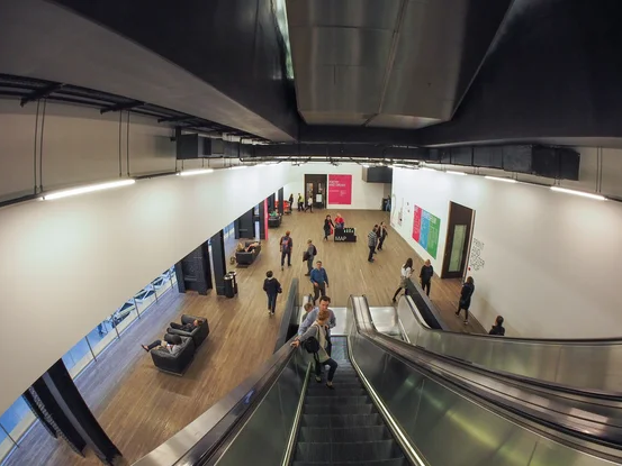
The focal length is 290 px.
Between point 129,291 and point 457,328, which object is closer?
point 129,291

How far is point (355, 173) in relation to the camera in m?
20.5

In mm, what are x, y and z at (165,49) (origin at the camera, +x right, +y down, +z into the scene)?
(-690, -874, 1410)

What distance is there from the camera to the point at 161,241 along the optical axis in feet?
16.0

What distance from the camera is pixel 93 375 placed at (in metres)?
6.28

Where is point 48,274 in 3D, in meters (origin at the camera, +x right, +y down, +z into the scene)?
(-2.53, 0.40, 2.87)

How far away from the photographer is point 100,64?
1384 millimetres

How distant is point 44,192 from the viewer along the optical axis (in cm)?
268

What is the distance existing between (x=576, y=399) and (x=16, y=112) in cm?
466

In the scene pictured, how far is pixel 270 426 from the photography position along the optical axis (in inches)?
93.2

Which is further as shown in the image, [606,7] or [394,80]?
[394,80]

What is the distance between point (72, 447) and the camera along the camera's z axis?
191 inches

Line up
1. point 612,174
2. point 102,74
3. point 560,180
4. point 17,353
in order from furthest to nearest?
point 560,180 > point 612,174 > point 17,353 > point 102,74

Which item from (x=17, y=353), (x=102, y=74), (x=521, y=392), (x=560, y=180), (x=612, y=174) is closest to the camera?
(x=102, y=74)

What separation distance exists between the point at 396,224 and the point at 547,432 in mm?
14422

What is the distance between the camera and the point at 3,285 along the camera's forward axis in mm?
2458

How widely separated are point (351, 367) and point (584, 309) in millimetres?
4004

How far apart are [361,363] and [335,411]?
148 centimetres

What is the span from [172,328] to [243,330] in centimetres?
166

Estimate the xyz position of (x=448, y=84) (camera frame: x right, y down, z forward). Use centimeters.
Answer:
(159, -171, 337)

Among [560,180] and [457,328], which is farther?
[457,328]

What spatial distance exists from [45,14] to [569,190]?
5619 millimetres

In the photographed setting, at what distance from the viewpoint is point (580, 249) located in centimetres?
457
